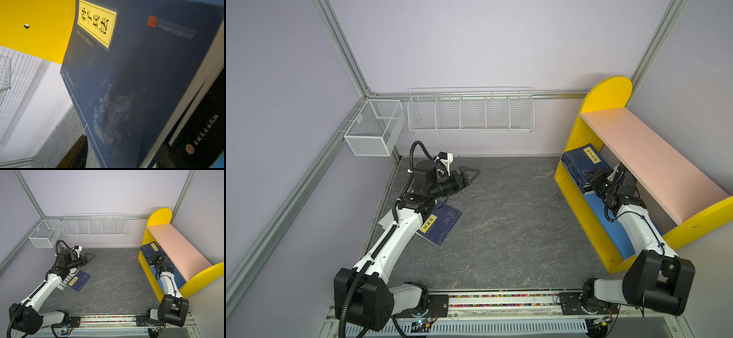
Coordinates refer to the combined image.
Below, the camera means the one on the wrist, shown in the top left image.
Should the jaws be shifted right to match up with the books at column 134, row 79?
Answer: Yes
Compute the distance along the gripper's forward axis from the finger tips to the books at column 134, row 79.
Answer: About 2.1 centimeters
